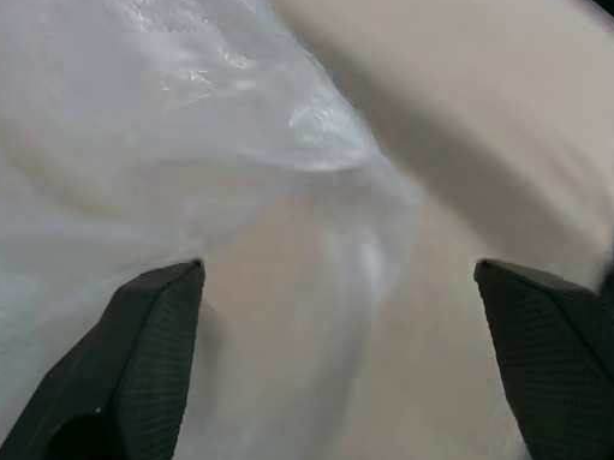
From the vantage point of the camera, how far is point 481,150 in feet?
0.889

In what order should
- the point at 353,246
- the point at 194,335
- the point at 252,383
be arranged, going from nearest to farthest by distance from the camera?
the point at 194,335, the point at 252,383, the point at 353,246

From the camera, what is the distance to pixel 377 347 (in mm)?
161

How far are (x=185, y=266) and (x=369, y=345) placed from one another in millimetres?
88

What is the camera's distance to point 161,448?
0.070 m

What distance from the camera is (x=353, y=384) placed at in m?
0.149

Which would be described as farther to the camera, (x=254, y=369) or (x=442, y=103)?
(x=442, y=103)

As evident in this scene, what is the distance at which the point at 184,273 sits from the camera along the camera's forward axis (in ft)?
0.288

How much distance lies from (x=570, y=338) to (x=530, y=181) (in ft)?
0.749

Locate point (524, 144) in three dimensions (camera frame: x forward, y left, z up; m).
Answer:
(0.297, -0.135, 0.053)

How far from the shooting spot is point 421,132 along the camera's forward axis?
0.254m

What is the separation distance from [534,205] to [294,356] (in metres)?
0.180

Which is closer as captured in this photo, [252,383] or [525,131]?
[252,383]

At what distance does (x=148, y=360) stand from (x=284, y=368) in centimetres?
8.0

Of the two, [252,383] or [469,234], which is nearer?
[252,383]

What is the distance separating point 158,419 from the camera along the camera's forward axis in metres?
0.069

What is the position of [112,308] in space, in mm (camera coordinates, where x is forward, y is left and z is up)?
(72, 30, -12)

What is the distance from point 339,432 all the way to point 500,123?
234 millimetres

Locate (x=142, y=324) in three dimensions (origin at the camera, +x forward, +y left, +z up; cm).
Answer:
(6.7, 2.4, -1.4)

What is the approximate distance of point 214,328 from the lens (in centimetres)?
13.8

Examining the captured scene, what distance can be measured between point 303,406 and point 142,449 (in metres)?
0.080

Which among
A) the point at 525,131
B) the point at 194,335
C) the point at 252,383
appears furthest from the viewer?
the point at 525,131

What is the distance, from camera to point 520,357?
83 mm
